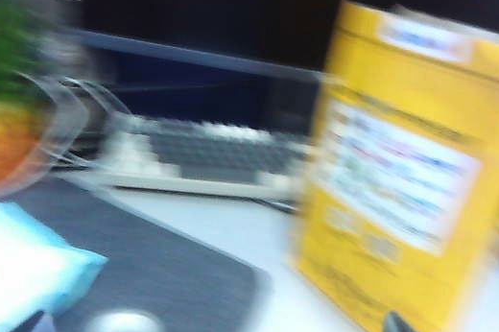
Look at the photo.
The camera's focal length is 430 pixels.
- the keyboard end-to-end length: 10.6 inches
